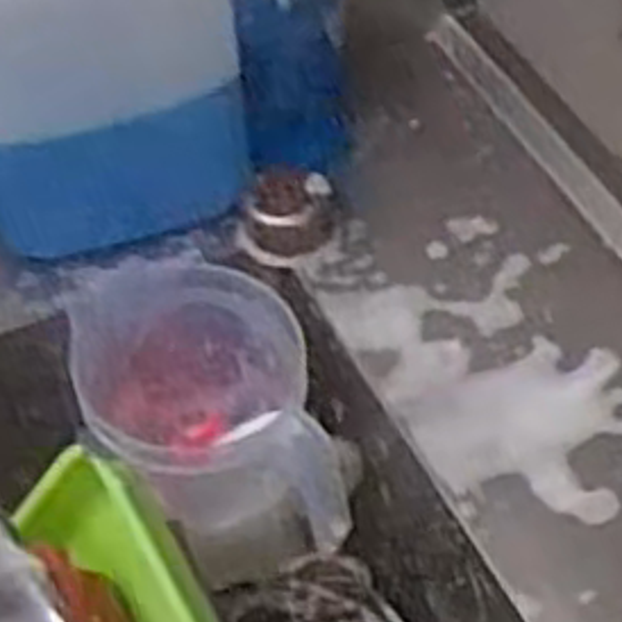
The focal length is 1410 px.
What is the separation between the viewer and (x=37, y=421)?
3.566ft

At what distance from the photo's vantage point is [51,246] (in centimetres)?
104.0

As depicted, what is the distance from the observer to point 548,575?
2.781 ft

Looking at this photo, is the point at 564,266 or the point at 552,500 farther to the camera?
the point at 564,266

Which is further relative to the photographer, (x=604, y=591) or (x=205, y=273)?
(x=205, y=273)

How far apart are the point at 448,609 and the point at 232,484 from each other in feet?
0.60

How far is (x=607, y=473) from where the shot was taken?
0.91m

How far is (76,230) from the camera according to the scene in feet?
3.40

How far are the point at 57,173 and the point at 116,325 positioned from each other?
4.76 inches

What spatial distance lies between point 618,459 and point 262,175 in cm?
32.4

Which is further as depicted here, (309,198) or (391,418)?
(309,198)

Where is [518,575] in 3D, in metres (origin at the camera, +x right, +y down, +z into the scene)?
(0.124, 0.159, 0.832)

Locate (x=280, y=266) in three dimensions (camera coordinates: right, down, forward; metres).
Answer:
(-0.022, -0.032, 1.052)

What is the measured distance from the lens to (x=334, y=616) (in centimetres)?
102.8

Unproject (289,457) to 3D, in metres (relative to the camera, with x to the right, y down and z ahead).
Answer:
(-0.014, 0.099, 0.950)

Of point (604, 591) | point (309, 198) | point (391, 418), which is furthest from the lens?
point (309, 198)

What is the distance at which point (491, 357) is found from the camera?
3.200 feet

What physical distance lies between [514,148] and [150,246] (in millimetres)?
296

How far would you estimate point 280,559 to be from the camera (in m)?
1.07

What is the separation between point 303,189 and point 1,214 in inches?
8.26

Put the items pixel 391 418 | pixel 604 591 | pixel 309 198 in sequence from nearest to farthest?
pixel 604 591 → pixel 391 418 → pixel 309 198

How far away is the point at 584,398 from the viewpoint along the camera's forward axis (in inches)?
37.38

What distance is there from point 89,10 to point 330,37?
0.24 m
